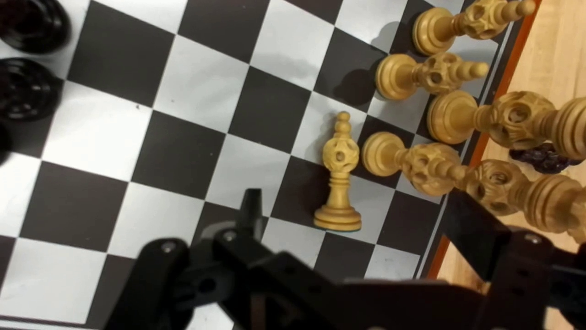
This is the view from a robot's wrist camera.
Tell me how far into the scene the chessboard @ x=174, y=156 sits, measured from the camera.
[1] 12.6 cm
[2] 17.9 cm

2

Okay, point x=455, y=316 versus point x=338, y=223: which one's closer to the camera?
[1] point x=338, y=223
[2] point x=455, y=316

2

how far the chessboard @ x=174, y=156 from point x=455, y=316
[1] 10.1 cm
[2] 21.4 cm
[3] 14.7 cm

3

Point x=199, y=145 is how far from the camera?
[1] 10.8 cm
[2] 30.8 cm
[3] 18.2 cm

3

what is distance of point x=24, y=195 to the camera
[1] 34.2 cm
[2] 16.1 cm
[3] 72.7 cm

2

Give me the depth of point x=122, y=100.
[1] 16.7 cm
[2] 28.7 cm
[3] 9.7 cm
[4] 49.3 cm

1

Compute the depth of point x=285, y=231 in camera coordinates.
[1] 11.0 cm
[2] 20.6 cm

2

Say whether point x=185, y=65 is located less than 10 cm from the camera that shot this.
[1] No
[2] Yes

1

